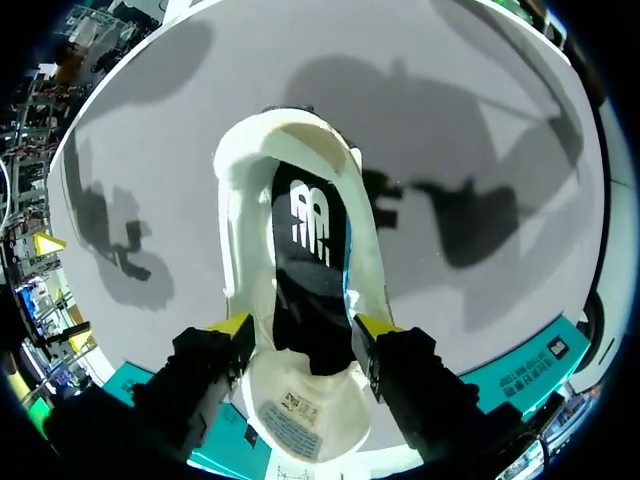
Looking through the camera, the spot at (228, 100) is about 0.165 m away.
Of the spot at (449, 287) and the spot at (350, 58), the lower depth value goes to the spot at (350, 58).
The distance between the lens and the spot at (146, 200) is 0.202 m.
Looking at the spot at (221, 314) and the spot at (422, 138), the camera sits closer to the spot at (422, 138).
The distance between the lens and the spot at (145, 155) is 0.187 m.
